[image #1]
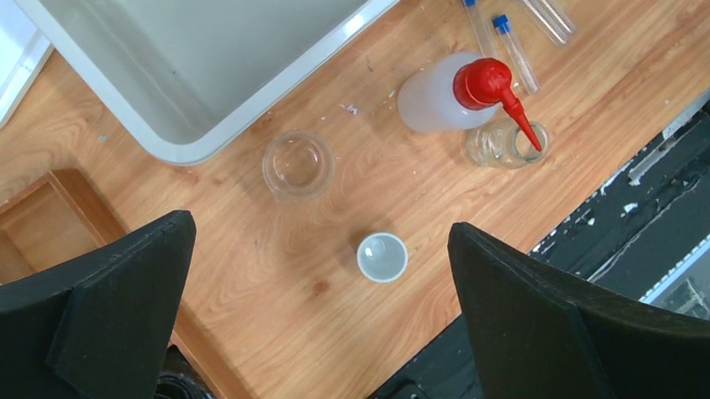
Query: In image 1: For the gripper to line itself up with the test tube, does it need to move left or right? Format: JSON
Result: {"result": "right"}
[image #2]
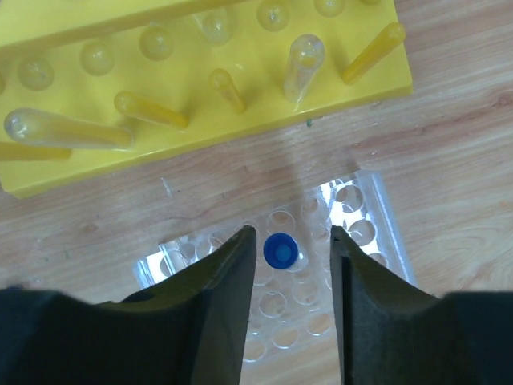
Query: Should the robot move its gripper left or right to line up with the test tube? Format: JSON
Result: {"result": "left"}
